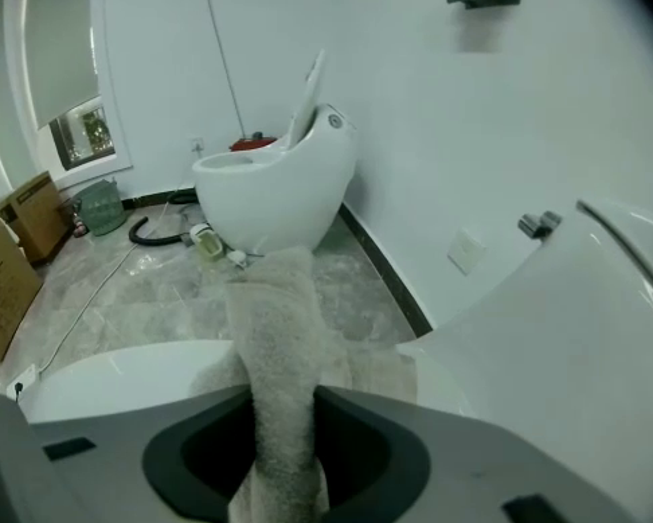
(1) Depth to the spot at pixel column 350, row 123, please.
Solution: About 0.663 metres.
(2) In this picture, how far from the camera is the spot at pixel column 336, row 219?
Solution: About 1.316 metres.
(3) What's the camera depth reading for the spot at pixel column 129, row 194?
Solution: About 1.107 metres.
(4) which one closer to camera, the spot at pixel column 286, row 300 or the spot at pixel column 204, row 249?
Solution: The spot at pixel column 286, row 300.
